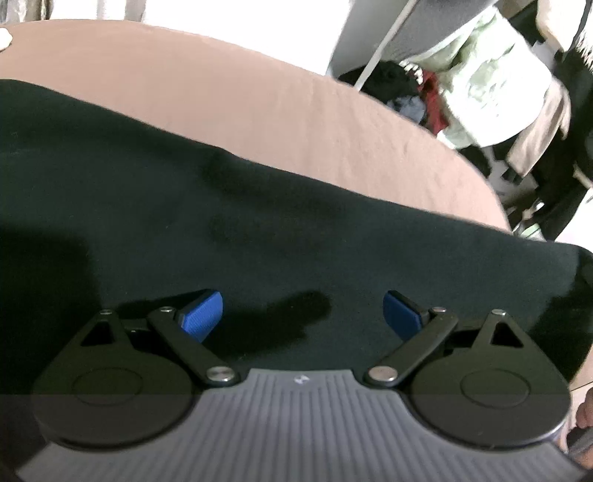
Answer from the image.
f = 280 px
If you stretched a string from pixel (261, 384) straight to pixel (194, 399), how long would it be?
The segment joining pixel (261, 384) and pixel (194, 399) has a length of 0.6 inches.

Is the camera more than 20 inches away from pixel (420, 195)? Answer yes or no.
No

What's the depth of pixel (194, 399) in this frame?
From where the picture was taken, pixel (194, 399) is about 2.1 inches away.

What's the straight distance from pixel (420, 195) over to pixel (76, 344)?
Pixel (76, 344) lies at a distance from pixel (420, 195) of about 14.5 inches.

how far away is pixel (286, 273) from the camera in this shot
Looking through the camera, pixel (286, 273) is about 6.6 inches away.

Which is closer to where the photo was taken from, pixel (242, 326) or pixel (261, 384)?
From the camera's viewpoint, the closer of pixel (242, 326) and pixel (261, 384) is pixel (261, 384).

